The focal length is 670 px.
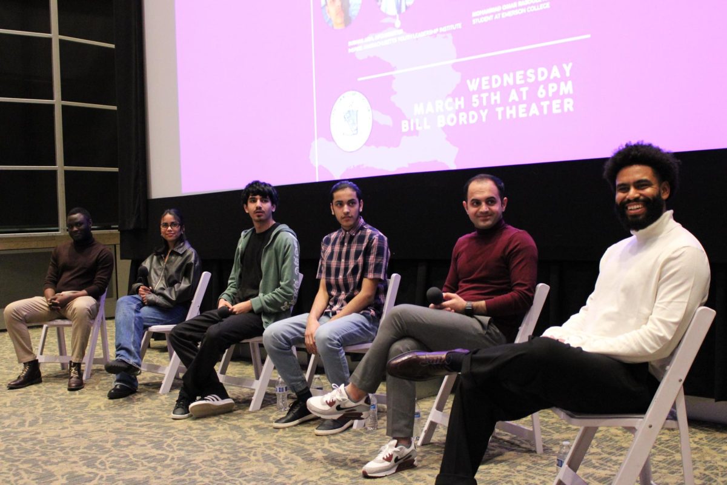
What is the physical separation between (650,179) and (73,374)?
3625 millimetres

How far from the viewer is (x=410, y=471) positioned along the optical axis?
8.34 ft

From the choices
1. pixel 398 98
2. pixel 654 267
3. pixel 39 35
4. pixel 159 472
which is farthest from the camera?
pixel 39 35

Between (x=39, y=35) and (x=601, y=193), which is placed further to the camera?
(x=39, y=35)

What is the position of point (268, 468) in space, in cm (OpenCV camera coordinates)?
(-37, 88, 261)

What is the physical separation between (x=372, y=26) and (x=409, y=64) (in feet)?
1.30

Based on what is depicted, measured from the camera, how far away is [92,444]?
3018 mm

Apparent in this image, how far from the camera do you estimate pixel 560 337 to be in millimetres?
2139

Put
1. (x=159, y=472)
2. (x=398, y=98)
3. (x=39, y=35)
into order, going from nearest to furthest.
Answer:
(x=159, y=472) → (x=398, y=98) → (x=39, y=35)

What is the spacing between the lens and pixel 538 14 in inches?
134

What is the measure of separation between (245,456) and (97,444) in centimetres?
74

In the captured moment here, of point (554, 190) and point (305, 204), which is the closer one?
point (554, 190)

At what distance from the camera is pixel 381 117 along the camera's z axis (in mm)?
4047

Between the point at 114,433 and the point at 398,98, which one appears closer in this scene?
the point at 114,433

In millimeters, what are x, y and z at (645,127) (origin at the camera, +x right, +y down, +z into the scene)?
(1279, -523, 3049)

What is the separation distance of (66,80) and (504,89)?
5.91 meters

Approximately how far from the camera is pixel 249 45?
4902mm

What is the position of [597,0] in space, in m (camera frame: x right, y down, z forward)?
(1.11, -1.15, 3.19)

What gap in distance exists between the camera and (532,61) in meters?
3.40

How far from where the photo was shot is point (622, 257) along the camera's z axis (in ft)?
6.86

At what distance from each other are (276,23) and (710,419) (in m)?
3.60

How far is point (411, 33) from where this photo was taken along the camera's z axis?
3889 mm

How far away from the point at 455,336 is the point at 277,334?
3.50 ft
